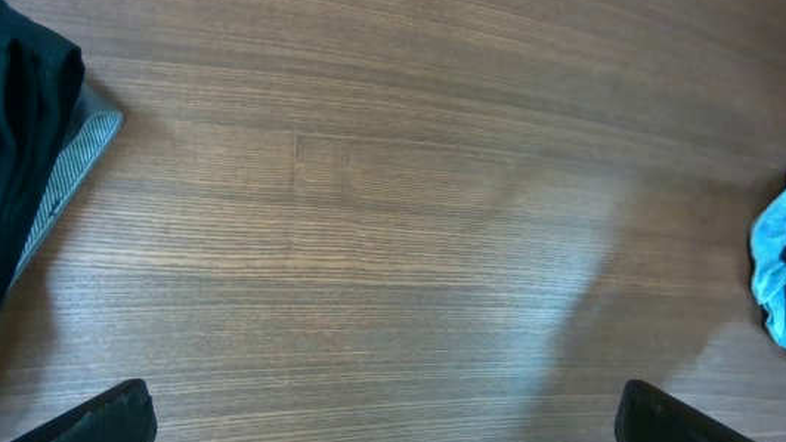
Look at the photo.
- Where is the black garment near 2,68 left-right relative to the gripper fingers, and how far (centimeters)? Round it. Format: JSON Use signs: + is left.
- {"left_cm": 17}
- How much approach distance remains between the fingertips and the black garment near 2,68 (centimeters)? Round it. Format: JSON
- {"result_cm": 15}
